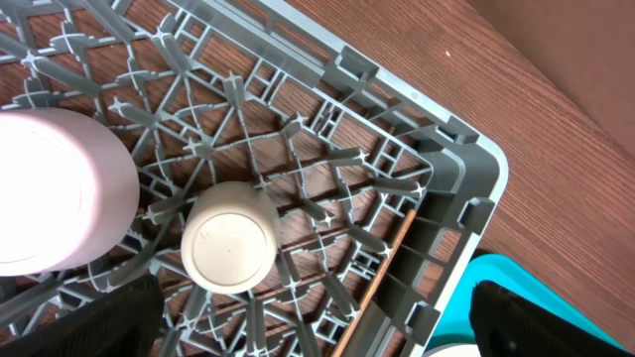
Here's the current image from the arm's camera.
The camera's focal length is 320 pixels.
**Question:** What distance lies between the pinkish bowl at 55,188 and the tips of the gripper (inches)?
**Answer:** about 7.3 inches

**Question:** Does the cup at 228,238 sit on the left-hand side of the gripper in this picture? Yes or no?
**Answer:** yes

